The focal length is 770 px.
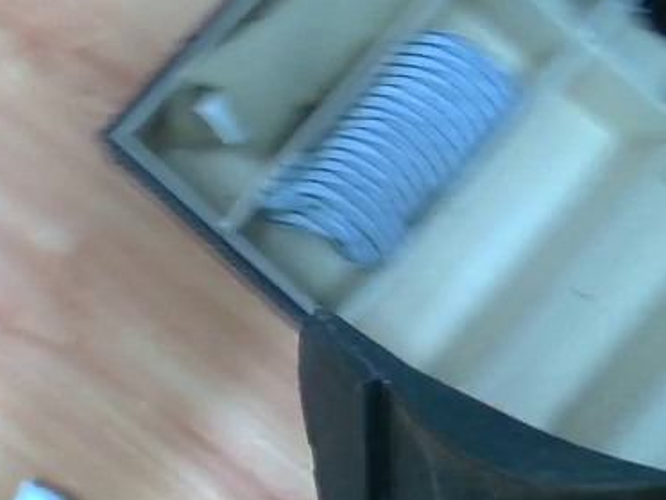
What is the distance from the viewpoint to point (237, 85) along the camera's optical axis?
0.995 feet

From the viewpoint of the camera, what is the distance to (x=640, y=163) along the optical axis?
398 millimetres

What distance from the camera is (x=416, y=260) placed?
37.4 cm

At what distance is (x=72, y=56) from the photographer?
345 millimetres

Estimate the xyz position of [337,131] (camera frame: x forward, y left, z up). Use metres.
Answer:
(0.321, 0.000, 0.048)

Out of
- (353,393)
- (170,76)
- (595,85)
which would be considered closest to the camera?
(353,393)

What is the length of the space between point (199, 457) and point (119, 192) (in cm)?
12.8

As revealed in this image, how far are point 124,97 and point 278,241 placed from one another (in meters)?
0.10

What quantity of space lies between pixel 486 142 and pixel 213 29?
123 millimetres

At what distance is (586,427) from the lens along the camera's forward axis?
14.60 inches

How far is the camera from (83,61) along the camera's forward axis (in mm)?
346

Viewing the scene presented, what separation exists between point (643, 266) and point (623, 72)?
9.5 centimetres

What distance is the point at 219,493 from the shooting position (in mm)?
354

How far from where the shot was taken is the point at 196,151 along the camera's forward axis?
34.3 centimetres

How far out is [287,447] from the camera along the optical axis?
14.25 inches

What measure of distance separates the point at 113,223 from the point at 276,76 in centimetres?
10.3

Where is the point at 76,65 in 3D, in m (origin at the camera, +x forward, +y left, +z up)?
(0.345, 0.121, 0.087)

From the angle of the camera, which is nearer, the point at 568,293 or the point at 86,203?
the point at 86,203

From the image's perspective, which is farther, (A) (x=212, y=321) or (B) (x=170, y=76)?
(A) (x=212, y=321)

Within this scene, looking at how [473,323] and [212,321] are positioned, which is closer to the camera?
[212,321]

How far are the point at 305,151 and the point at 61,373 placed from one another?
15.0cm

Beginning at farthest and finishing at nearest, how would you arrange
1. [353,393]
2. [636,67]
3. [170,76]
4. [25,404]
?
[636,67], [25,404], [170,76], [353,393]

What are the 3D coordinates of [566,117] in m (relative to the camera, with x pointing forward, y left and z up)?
(0.394, -0.107, 0.063)
